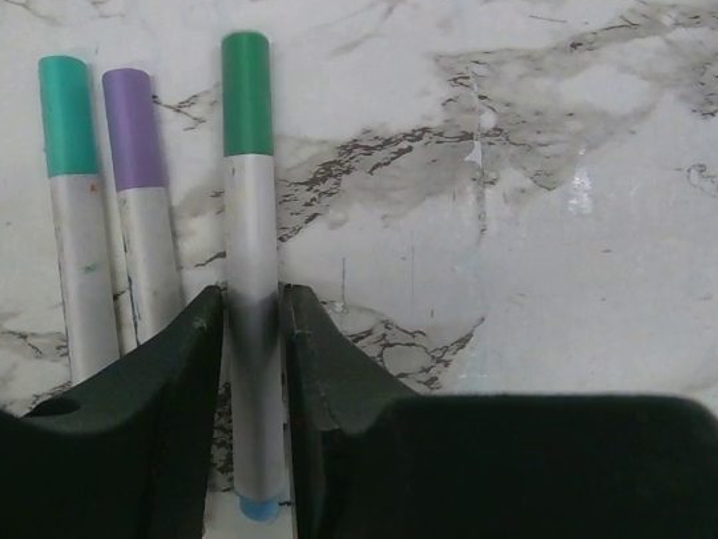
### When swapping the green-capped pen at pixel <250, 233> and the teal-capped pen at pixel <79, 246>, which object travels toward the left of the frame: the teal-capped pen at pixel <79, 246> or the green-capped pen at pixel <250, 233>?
the green-capped pen

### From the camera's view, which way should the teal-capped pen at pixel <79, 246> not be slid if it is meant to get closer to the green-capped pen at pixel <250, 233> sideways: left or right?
left

